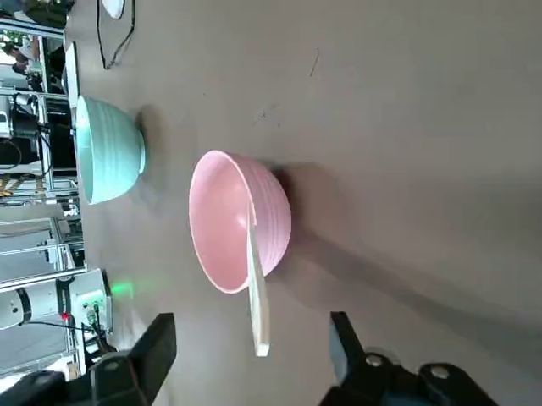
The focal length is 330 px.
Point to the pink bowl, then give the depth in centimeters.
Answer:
(239, 222), 32.7 centimeters

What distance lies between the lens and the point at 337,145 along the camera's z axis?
23.7 cm

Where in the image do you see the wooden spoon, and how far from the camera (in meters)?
(257, 292), 0.148 meters

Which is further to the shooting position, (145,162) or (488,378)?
(145,162)

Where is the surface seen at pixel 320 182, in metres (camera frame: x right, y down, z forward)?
(0.037, -0.017, 0.253)

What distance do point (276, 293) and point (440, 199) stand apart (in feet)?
0.61

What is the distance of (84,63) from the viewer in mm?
1122

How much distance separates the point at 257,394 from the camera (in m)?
0.36

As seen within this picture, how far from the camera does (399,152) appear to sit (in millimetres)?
197

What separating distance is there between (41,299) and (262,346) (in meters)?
1.17

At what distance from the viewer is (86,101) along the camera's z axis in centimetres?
55.0

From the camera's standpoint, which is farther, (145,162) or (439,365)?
(145,162)

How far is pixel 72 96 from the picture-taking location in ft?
4.49

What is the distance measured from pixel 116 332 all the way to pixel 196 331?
0.78m

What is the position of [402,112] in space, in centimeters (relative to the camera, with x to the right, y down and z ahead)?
(7.7, -5.5, 19.3)

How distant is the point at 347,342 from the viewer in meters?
0.11

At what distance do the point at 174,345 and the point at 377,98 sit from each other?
18.2cm

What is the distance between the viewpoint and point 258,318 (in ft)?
0.45

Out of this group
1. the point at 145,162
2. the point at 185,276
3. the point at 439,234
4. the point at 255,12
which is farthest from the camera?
the point at 145,162
